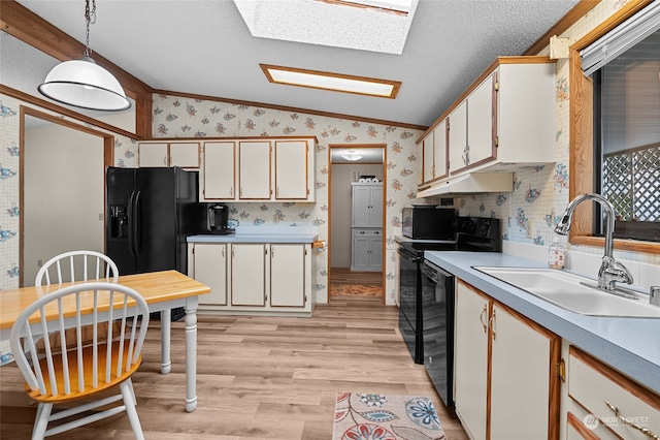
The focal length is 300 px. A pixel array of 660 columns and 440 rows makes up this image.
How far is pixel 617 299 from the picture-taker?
1.13 m

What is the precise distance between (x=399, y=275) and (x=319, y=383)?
1535mm

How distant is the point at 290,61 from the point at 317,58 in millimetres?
280

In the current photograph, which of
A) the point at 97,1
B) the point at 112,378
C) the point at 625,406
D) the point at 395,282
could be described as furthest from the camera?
the point at 395,282

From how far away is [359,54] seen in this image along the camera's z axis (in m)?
2.39

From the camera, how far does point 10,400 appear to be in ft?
6.22

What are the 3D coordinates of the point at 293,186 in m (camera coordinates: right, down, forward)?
(-0.45, -0.41, 3.67)

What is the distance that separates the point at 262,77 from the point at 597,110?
2.81 meters

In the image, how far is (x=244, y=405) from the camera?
1.87 meters

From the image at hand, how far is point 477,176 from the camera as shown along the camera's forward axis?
2.22 m

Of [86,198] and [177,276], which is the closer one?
[177,276]

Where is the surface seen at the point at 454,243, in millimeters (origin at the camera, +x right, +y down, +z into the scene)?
(1224, 229, 2926)

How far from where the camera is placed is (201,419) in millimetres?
1733

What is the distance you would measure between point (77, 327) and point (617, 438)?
6.13ft

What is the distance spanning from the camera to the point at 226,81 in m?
3.36

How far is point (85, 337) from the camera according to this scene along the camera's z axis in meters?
2.01

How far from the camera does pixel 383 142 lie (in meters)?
3.98

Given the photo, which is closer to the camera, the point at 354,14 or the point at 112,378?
the point at 112,378

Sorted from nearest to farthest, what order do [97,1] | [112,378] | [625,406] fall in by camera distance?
[625,406], [112,378], [97,1]

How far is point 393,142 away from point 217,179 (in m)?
2.34

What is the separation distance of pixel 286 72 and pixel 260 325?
2642 millimetres

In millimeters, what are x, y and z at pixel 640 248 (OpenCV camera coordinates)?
(1315, 120, 1256)

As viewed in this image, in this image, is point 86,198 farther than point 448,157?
Yes
